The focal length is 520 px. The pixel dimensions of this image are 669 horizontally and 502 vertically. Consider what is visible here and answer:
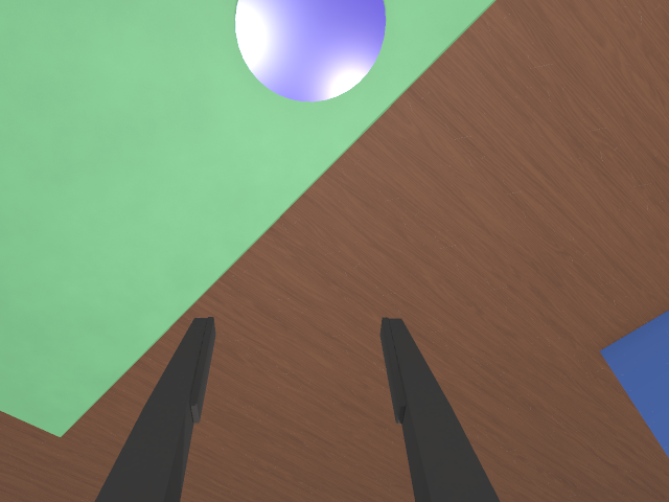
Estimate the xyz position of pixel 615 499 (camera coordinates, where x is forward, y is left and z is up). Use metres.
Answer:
(2.231, -1.144, -1.017)

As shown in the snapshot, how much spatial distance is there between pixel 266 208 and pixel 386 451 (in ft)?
5.789

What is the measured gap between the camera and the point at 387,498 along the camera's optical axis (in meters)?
2.167

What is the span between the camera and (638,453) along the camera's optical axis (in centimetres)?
205.2

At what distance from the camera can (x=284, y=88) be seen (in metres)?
0.366

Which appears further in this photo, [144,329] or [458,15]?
[144,329]

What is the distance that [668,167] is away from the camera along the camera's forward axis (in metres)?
1.363

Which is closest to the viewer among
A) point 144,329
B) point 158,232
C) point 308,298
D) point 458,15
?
point 458,15

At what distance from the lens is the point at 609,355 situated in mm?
1688

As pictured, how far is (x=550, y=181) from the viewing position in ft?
4.478

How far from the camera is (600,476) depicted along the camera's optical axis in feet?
6.992

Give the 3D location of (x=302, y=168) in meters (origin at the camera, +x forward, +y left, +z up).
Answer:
(0.406, 0.025, 0.064)

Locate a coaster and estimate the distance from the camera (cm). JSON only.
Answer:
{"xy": [309, 44], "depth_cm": 35.0}

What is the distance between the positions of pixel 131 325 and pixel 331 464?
5.630 feet

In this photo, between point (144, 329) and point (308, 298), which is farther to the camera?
point (308, 298)

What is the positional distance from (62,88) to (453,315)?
140.0cm

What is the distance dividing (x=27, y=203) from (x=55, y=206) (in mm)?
22

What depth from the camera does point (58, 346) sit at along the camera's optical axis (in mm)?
500
